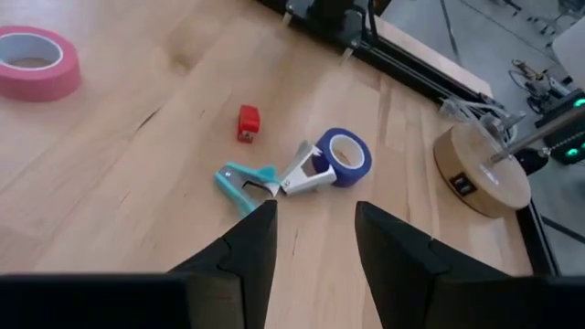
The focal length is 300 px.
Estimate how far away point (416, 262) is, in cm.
6.5
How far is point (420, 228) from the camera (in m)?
0.330
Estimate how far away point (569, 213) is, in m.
2.270
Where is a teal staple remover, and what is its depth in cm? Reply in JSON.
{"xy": [247, 181], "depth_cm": 25.7}
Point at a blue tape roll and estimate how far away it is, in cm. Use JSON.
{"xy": [345, 156], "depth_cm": 31.1}
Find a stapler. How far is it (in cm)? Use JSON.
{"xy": [247, 122], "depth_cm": 28.4}
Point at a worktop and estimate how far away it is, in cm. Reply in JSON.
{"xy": [111, 210], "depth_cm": 21.4}
